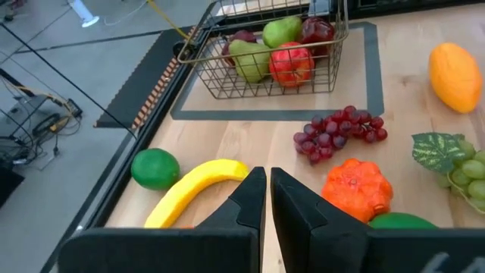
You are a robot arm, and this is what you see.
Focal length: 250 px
- Tell me which of the small orange pumpkin and the lime sits nearer to the lens.
(A) the lime
(B) the small orange pumpkin
- B
- What's the lime's width?
(A) 51 millimetres
(B) 77 millimetres
- B
- How far does the camera sit from the banana?
(A) 174 millimetres
(B) 372 millimetres
(C) 798 millimetres
(D) 1712 millimetres
- B
- How far is the purple grapes from where the picture was taken?
(A) 39 millimetres
(B) 168 millimetres
(C) 348 millimetres
(D) 81 millimetres
- C
- how far away is the red apple from the camera in this shot
(A) 592 millimetres
(B) 391 millimetres
(C) 171 millimetres
(D) 258 millimetres
- B
